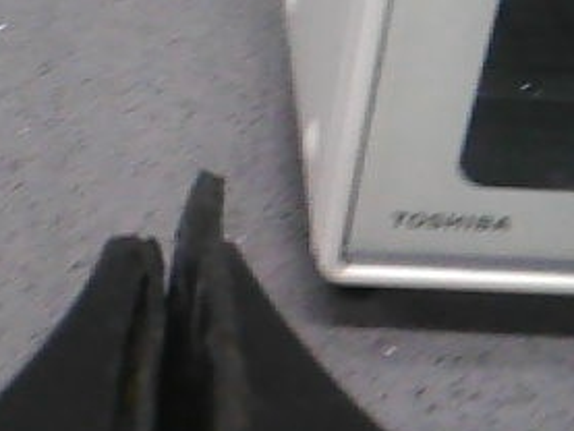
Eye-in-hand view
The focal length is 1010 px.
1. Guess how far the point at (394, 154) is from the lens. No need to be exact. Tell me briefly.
Roughly 0.35 meters.
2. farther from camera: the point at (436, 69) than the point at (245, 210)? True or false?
False
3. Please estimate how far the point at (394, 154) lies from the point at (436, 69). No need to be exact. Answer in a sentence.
I get 0.03 meters.
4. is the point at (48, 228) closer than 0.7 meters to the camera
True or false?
True
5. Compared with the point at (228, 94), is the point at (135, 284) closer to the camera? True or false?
True
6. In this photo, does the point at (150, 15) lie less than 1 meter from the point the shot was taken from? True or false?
True
